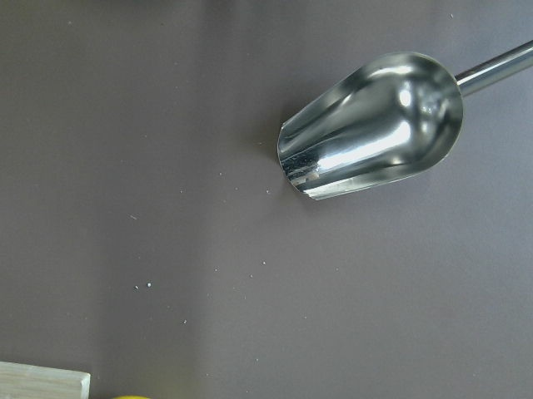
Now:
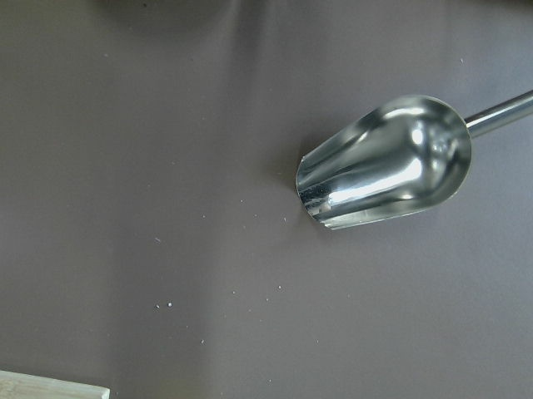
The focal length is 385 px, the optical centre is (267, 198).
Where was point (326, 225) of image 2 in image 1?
[310, 196]
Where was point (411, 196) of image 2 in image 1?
[400, 161]
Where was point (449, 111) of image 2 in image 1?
[438, 69]
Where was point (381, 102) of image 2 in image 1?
[366, 61]
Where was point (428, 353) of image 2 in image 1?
[422, 326]
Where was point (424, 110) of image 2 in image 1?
[411, 69]
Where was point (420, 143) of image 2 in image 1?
[408, 105]
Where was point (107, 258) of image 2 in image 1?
[80, 238]
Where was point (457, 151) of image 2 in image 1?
[448, 112]
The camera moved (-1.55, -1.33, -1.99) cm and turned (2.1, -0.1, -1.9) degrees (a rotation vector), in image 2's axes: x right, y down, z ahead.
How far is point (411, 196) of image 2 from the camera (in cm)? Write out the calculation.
Match in image 1: (400, 161)
Lens distortion: small
Without the rotation = (400, 161) rotated by (-2.1, 0.1, 1.9) degrees = (401, 180)
Parallax in y = 180 - 196 = -16 px
Pixels from centre = 180 - 198 = -18 px
Depth = (focal length × move down - pixels from centre × move ahead) / parallax = (385 × (-1.33) - (-18) × (-1.99)) / (-16) = (-512.05 - 35.82) / (-16) = -547.87 / (-16) = 34.2 cm
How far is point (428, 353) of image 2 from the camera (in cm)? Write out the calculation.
Match in image 1: (422, 326)
Lens distortion: small
Without the rotation = (422, 326) rotated by (-2.1, 0.1, 1.9) degrees = (420, 347)
Parallax in x = 420 - 428 = -8 px, too small to triangulate
Depth by eye ≈ 36.7 cm
